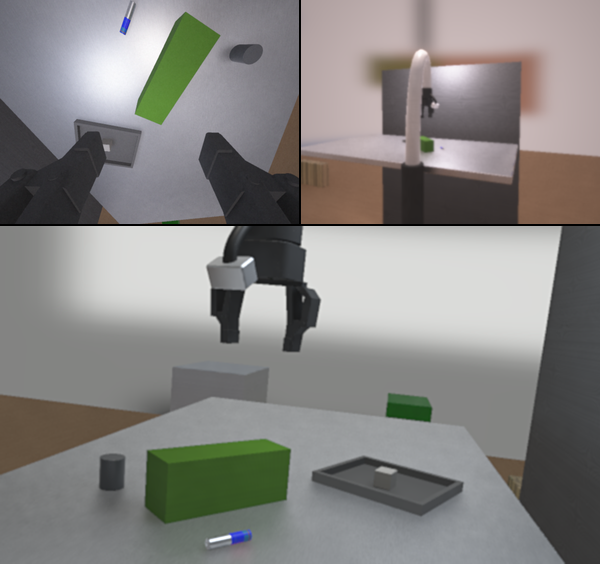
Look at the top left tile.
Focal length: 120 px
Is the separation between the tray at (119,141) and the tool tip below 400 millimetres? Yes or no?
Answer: yes
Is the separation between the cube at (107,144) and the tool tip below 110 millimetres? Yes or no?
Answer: no
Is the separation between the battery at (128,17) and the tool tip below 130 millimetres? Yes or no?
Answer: no
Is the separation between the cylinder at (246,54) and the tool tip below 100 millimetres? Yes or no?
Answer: no
